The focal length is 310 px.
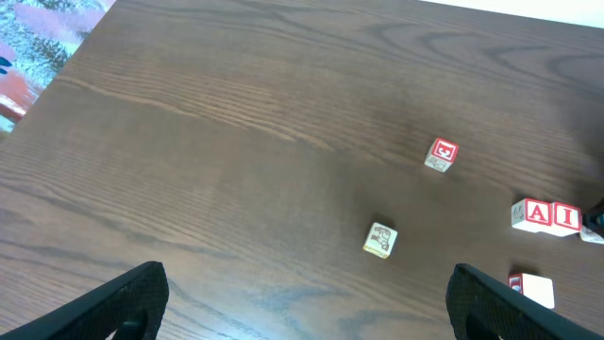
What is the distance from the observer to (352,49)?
52.3cm

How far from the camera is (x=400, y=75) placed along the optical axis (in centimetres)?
49.6

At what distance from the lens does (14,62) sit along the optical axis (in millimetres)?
686

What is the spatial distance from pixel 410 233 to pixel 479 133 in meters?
0.189

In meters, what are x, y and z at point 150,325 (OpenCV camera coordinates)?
(-0.044, 0.044, 0.087)

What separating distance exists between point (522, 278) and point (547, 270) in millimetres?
59

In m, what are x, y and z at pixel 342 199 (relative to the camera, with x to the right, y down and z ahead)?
(0.051, 0.040, 0.415)

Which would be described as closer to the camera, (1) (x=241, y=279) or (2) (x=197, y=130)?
(1) (x=241, y=279)

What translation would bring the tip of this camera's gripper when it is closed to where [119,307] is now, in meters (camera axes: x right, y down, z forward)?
(-0.044, -0.001, -0.022)

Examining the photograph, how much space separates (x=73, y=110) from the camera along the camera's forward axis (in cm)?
50.0

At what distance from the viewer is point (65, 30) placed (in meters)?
0.772

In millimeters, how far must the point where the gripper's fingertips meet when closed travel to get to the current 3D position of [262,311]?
304

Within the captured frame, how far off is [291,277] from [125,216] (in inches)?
9.65

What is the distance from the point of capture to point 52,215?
0.427 meters

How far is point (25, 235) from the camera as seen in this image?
417 millimetres

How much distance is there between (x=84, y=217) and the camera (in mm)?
424

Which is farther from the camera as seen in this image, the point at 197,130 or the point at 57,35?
the point at 57,35

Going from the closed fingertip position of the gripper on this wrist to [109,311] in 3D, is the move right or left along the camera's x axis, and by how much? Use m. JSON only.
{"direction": "left", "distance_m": 0.044}

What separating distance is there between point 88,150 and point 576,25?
826 millimetres

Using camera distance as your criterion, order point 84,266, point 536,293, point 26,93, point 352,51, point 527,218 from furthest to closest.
1. point 26,93
2. point 352,51
3. point 84,266
4. point 527,218
5. point 536,293

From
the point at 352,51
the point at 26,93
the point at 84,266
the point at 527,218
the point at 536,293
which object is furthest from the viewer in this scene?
the point at 26,93

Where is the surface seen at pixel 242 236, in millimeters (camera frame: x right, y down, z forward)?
(-82, 87, 402)

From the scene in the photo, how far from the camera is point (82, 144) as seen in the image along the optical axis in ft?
1.551

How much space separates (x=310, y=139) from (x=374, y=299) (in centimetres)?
23.2

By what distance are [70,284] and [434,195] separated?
48.9 cm

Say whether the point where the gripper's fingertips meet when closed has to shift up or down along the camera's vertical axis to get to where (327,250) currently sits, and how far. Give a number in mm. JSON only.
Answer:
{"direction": "down", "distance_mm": 68}

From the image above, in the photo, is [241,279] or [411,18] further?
[411,18]
